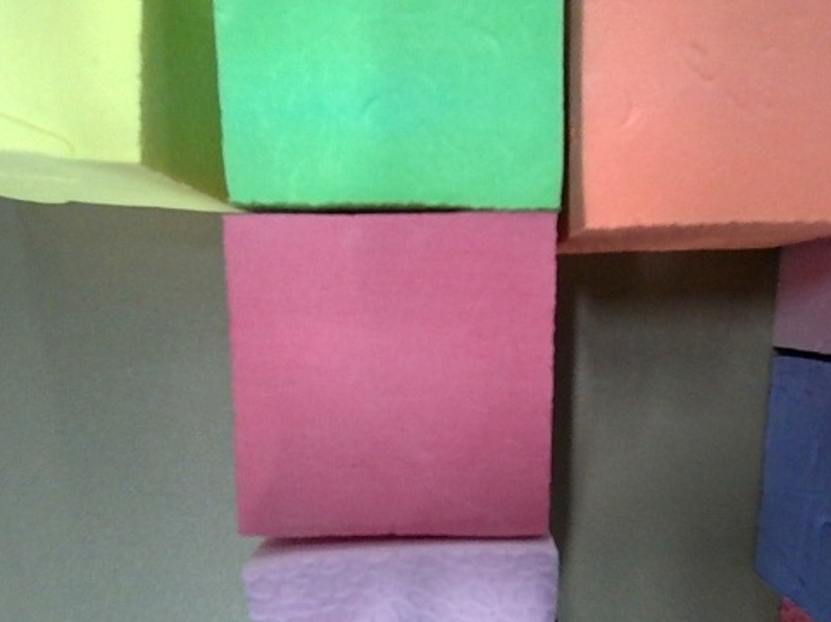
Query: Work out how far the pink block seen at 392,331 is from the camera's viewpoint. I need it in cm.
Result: 11.8 centimeters.
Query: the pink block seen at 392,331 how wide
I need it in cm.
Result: 5.6 centimeters.
